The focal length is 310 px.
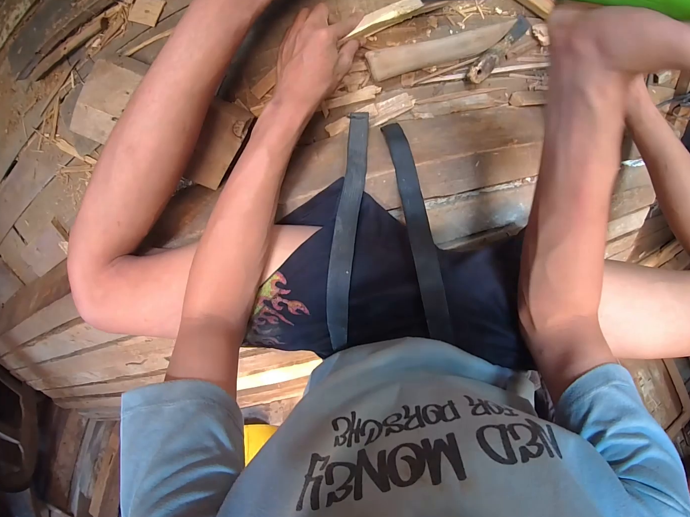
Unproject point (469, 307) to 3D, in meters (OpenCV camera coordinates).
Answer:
(0.134, 0.054, 0.311)

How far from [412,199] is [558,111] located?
0.199 meters

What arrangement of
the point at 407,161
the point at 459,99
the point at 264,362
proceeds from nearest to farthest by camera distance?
1. the point at 407,161
2. the point at 459,99
3. the point at 264,362

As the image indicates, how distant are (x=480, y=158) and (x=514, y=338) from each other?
0.724 feet

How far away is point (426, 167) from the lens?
0.341 m

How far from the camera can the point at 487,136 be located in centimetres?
34.9

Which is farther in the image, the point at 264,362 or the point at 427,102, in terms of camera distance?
the point at 264,362

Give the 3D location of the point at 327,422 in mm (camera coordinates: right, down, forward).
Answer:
(-14, 104, 175)

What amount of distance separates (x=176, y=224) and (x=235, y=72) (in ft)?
0.695

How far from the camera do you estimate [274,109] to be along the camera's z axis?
27.8 centimetres

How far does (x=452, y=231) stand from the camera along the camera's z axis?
1.412 feet

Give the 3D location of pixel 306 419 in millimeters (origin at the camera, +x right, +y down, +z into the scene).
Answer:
(-28, 103, 177)

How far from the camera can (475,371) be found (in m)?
0.276

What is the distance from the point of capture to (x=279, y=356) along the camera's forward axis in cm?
62.3

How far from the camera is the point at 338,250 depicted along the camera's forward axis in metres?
0.325

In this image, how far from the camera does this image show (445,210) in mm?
398

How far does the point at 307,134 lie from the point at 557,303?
0.376 metres

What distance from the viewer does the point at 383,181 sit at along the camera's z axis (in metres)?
0.349

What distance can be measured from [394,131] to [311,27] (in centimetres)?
17.0

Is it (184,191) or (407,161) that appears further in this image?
(184,191)

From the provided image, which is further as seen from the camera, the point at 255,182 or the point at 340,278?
the point at 340,278

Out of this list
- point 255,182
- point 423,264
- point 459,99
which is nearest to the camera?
point 255,182

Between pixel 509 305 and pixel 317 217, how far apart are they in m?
0.240
